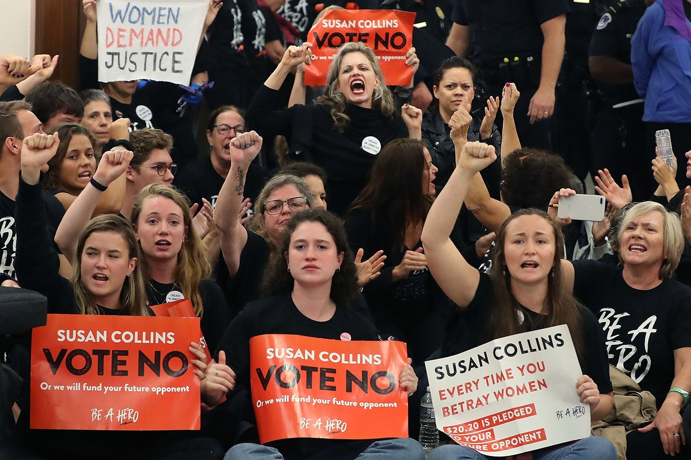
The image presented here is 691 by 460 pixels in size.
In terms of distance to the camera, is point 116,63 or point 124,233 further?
point 116,63

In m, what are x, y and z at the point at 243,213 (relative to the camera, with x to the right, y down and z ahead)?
(-0.56, -0.09, 11.14)

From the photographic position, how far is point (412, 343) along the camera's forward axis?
35.4 feet

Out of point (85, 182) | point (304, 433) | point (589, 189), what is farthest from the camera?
point (589, 189)

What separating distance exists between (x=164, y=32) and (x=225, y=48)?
1246 mm

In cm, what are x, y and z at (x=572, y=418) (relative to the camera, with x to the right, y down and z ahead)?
(95, 79, 844)

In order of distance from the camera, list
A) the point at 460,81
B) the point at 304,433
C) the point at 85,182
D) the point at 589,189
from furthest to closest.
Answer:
the point at 589,189, the point at 460,81, the point at 85,182, the point at 304,433

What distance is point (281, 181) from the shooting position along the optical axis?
10.6m

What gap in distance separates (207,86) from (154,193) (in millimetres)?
5210

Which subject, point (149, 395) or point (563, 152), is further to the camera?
point (563, 152)

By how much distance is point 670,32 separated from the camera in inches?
526

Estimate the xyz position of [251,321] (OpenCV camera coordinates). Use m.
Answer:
(-0.40, 0.39, 8.55)

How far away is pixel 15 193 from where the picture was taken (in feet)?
31.1

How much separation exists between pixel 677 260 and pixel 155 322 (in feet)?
9.35

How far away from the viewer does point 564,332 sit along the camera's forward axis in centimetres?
852

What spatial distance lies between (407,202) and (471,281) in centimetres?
246

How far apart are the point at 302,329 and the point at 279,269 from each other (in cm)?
43

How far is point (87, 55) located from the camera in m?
14.4

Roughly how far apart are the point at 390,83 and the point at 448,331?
204 inches

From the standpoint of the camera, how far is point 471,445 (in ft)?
27.6

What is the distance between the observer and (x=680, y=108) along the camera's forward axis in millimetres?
13320

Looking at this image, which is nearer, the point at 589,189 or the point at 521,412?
the point at 521,412

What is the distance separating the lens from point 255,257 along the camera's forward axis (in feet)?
34.1
